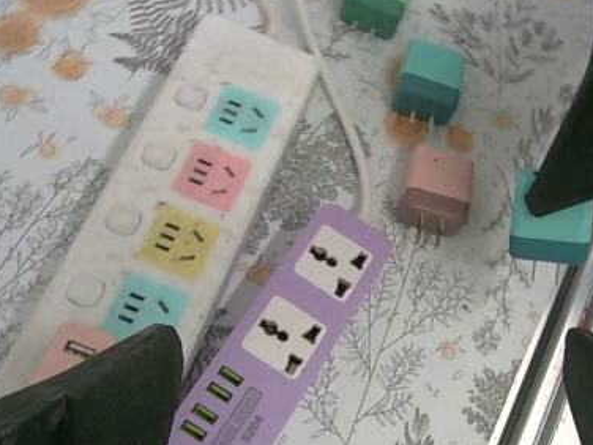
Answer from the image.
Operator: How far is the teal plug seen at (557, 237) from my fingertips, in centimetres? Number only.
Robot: 20.8
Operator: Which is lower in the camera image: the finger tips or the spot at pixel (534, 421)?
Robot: the spot at pixel (534, 421)
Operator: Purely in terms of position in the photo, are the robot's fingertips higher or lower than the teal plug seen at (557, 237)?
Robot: lower
